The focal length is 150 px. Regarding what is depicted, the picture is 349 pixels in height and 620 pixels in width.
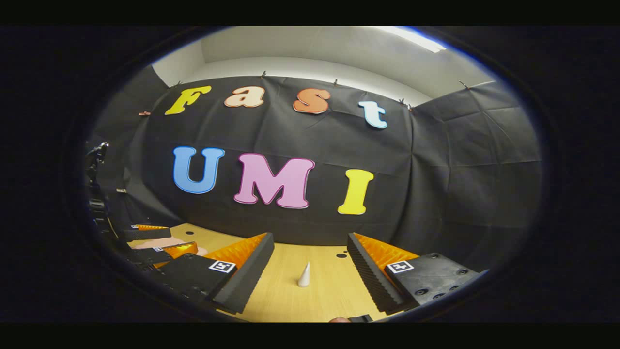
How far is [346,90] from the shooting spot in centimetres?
67.5

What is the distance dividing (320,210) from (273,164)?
1.143 ft

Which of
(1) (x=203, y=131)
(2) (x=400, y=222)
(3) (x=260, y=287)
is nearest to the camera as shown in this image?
(3) (x=260, y=287)

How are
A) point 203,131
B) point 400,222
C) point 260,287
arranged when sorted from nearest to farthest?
point 260,287, point 203,131, point 400,222

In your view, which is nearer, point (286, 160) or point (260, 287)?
point (260, 287)

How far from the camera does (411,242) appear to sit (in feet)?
2.348

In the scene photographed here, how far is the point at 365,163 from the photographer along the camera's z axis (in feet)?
2.416

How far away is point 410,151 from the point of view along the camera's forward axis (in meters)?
0.760

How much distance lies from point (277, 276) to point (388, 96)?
4.628 ft

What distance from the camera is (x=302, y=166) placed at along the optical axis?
0.695m

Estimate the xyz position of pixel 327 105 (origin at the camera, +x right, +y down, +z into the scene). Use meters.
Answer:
(0.095, -0.503, 0.683)

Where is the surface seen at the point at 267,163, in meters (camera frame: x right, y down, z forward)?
(-0.206, -0.122, 0.673)

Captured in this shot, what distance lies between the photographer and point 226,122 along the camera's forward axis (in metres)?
0.613

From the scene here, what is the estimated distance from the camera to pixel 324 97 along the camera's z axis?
67.5 cm

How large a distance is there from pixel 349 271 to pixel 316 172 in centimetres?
57.5

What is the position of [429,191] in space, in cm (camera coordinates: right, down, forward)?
(76.6, 4.0, 68.7)

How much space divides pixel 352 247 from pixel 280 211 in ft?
2.065

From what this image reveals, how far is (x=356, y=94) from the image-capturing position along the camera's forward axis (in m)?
0.684

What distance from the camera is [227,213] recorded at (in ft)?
2.244

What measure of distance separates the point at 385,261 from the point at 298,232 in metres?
0.711

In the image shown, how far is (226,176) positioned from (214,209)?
223 millimetres

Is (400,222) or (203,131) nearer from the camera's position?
(203,131)

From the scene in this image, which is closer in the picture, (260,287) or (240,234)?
(260,287)
